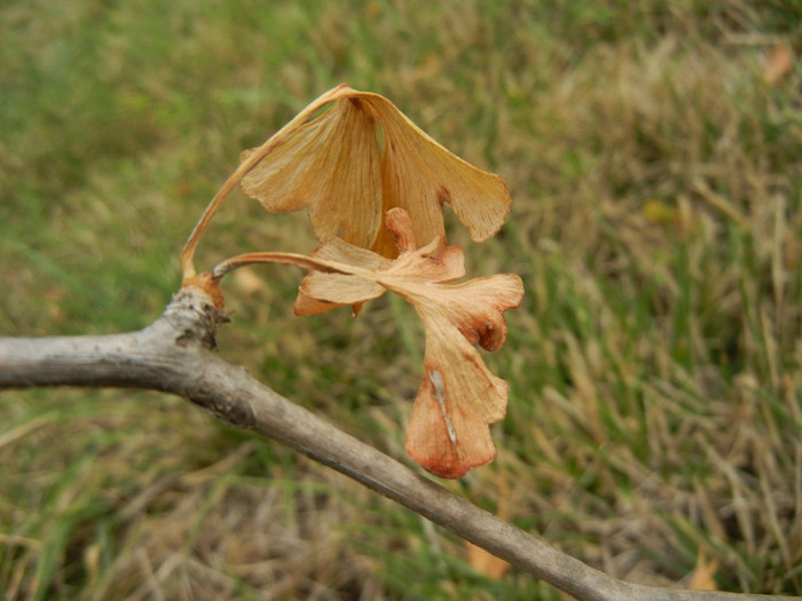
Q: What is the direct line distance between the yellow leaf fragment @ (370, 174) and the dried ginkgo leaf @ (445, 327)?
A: about 3.4 centimetres
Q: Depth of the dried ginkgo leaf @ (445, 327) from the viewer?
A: about 15.0 centimetres
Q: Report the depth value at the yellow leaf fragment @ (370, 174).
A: about 16.8 centimetres
